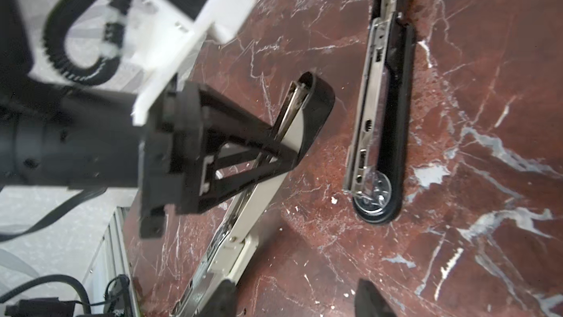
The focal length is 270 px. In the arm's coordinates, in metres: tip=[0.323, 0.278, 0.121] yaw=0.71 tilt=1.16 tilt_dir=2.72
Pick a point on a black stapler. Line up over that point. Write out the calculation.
Black stapler: pixel (386, 105)
Where the gripper would land: (414, 294)
Gap right in the picture ≈ 0.011 m, after correcting for the viewing angle (in raw pixels, the point is left of the landing spot)
Gap up in the picture ≈ 0.121 m
Picture right, in the arm's axes = (cos(yaw), sin(yaw)) = (cos(0.71), sin(0.71)) = (0.758, 0.652)
Picture up, in the arm's axes = (-sin(yaw), cos(yaw)) = (-0.652, 0.758)
Move = gap right · picture right + gap up · picture up = 0.011 · (0.758, 0.652) + 0.121 · (-0.652, 0.758) = (-0.071, 0.099) m
Target = tip + move = (0.323, 0.278) + (-0.071, 0.099) = (0.252, 0.377) m
Length of the move = √((-0.071)² + 0.099²) = 0.122 m
Lined up already (within 0.02 m)? 0.122 ≥ 0.02, so no
